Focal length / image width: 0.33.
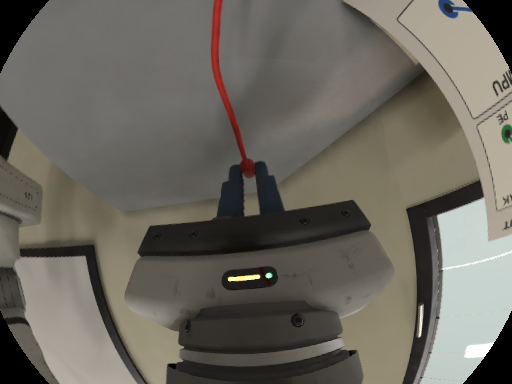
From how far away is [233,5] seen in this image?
0.072 meters

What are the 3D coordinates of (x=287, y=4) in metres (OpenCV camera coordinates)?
(0.026, -0.152, 0.075)

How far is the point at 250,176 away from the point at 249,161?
0.095 ft

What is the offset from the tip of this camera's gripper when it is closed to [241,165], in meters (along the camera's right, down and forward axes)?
(-0.006, -0.004, -0.018)

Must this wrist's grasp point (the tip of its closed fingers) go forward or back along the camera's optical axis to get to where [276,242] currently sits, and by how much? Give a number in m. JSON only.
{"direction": "back", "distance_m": 0.098}

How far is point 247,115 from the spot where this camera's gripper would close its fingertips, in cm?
10.5

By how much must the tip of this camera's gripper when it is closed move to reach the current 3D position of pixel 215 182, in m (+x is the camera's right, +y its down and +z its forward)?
(-0.102, -0.006, 0.286)

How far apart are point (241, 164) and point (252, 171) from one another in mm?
12

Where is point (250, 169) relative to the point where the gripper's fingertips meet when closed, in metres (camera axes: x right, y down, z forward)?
(0.002, 0.000, -0.018)

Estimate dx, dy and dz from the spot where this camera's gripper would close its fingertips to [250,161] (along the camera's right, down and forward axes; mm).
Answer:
(2, -7, -18)

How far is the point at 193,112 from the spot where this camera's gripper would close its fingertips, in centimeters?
10.8

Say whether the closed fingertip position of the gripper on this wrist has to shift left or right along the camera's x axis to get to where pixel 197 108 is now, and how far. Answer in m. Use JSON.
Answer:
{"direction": "left", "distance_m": 0.064}

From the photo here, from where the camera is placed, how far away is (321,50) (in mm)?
127

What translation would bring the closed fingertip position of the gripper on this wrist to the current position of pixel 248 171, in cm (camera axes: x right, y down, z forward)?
(0.1, 0.2, -1.8)

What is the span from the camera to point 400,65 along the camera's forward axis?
13.3 cm

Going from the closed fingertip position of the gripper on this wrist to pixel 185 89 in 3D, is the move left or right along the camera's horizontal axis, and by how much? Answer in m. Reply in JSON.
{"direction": "left", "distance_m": 0.068}

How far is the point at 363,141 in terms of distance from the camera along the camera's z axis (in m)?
0.314

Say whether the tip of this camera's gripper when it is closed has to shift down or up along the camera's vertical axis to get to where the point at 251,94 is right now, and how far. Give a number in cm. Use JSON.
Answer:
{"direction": "up", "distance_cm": 9.8}

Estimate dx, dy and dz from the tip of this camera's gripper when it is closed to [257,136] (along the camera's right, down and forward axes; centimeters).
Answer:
(0.9, -7.6, 11.9)
